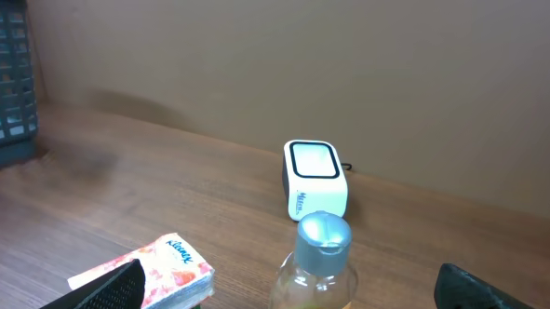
**Question:** If a horizontal line swept down the image from its top edge, which would it touch first, the white box-shaped barcode scanner at column 315, row 179 or the silver cap at column 315, row 270?
**Answer:** the white box-shaped barcode scanner

**Question:** Would the silver cap at column 315, row 270 need a longer hook than the white box-shaped barcode scanner at column 315, row 179 to pull it in to the camera?
**Answer:** no

**Question:** Scanning this photo from bottom to top, which of the white box-shaped barcode scanner at column 315, row 179 or the silver cap at column 315, row 270 do you reach last?
**Answer:** the white box-shaped barcode scanner

